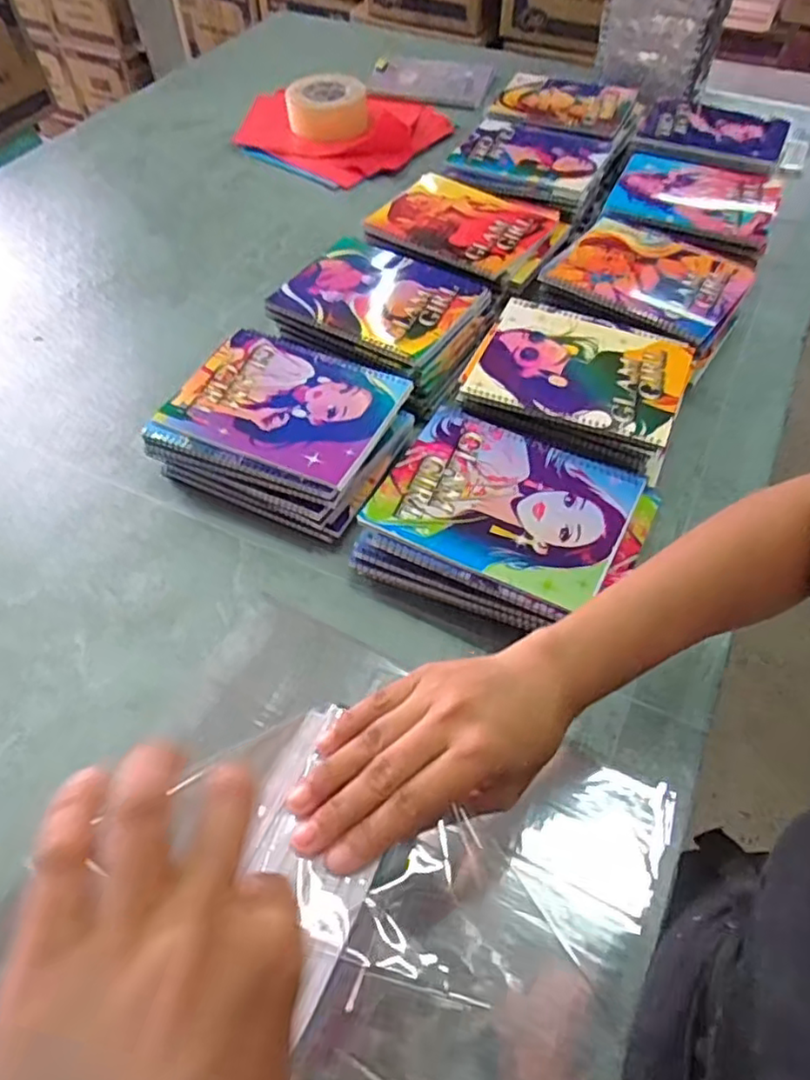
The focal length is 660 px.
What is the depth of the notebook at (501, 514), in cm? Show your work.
Opposite edges: (393, 466), (613, 558)
Real size ≈ 19.7 cm
Size in pixels = √((613 - 393)² + (558 - 466)²) = 238 px
Depth = focal length · real size / size in pixels = 660 · 19.7 / 238 = 54.6 cm
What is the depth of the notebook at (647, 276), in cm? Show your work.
Opposite edges: (568, 246), (735, 311)
Real size ≈ 20.0 cm
Size in pixels = √((735 - 568)² + (311 - 246)²) = 179 px
Depth = focal length · real size / size in pixels = 660 · 20.0 / 179 = 73.7 cm
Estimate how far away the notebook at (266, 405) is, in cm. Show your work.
Opposite edges: (153, 424), (410, 382)
Real size ≈ 24.2 cm
Size in pixels = √((410 - 153)² + (424 - 382)²) = 260 px
Depth = focal length · real size / size in pixels = 660 · 24.2 / 260 = 61.4 cm
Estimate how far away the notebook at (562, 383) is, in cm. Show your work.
Opposite edges: (482, 344), (681, 401)
Real size ≈ 20.2 cm
Size in pixels = √((681 - 482)² + (401 - 344)²) = 207 px
Depth = focal length · real size / size in pixels = 660 · 20.2 / 207 = 64.4 cm
